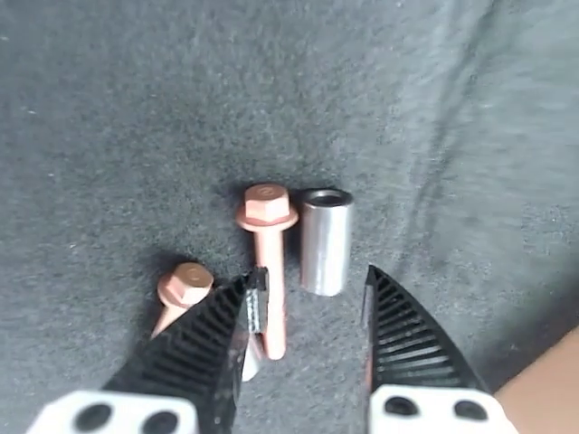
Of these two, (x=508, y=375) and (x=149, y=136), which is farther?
(x=508, y=375)

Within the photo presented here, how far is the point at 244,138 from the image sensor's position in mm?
139

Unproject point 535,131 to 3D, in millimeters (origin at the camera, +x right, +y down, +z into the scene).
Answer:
(82, -30, 143)

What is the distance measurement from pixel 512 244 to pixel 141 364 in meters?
0.141

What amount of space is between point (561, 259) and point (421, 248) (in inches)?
2.33

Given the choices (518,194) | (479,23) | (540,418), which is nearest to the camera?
(479,23)

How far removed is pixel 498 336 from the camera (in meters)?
0.182

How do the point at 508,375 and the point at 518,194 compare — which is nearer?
the point at 518,194

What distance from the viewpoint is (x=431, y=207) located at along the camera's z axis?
6.04 inches

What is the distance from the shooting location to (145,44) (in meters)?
0.125

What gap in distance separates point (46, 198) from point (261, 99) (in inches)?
3.32

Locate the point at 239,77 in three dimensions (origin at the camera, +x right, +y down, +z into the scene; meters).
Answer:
(-0.020, -0.045, 0.131)

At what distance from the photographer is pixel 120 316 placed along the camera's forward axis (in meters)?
0.169

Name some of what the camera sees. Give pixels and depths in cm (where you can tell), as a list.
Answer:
- grey sleeve (324,239): 13.8 cm
- copper-coloured bolt (269,263)

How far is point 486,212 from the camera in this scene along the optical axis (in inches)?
6.12

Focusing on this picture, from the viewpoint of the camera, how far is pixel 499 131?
143 mm

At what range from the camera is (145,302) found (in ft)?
0.545

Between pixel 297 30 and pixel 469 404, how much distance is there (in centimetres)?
11.0
